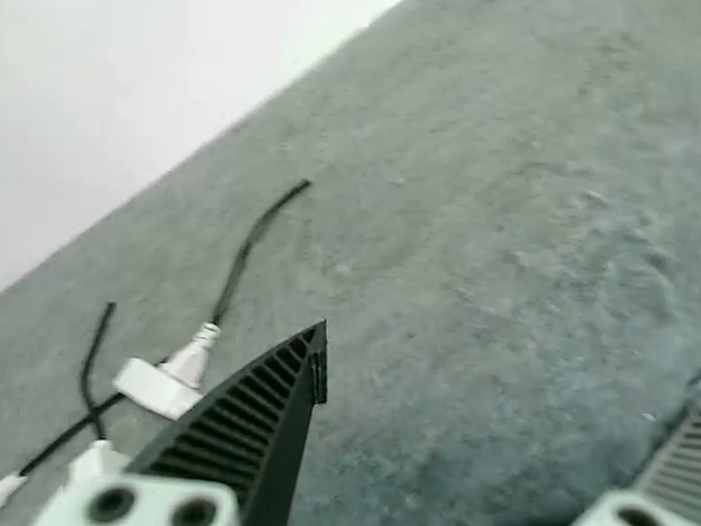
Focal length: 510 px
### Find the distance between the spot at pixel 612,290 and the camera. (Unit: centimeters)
22.6 centimeters

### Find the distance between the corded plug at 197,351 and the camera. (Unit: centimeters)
30.4 centimeters

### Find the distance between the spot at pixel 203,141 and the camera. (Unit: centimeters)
45.6 centimeters

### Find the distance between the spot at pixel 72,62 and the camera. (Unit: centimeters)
38.4 centimeters

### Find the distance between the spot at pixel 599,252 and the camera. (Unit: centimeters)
23.9 centimeters

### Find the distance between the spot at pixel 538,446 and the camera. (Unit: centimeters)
20.9 centimeters

